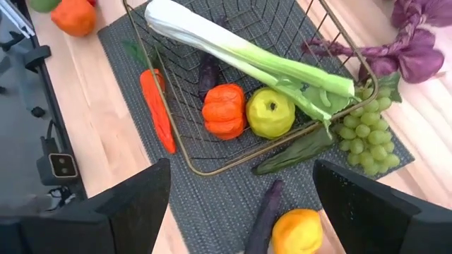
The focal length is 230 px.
Question: Which vertical rule-of-thirds line is the yellow fruit at (297, 233) nearer to: left or right?
Answer: right

Question: Which of the yellow fruit at (297, 233) or the green apple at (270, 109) leaves more empty space between itself and the top of the image?
Answer: the yellow fruit

Question: Gripper's trailing side when heading for the yellow fruit at (297, 233), camera view: left or right?
Answer: left

